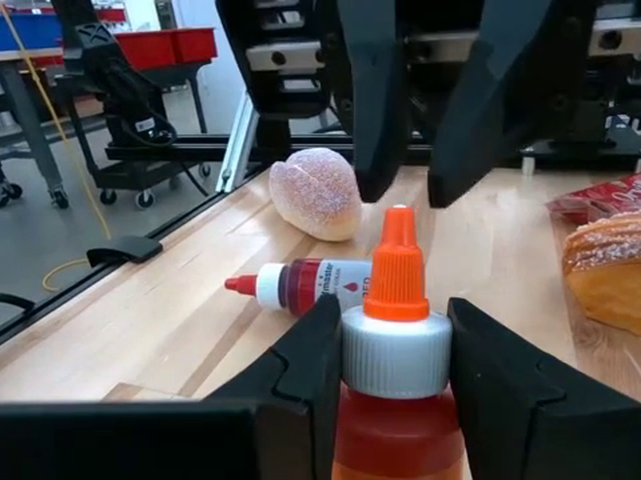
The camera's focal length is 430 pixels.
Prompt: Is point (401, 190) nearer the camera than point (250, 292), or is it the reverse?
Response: Point (250, 292)

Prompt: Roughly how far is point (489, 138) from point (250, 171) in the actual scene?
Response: 0.445m

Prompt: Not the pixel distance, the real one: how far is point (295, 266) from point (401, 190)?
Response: 0.222m

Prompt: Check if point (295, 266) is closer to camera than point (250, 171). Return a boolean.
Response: True

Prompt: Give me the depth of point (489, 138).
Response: 0.114m

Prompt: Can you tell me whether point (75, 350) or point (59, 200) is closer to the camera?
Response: Point (75, 350)

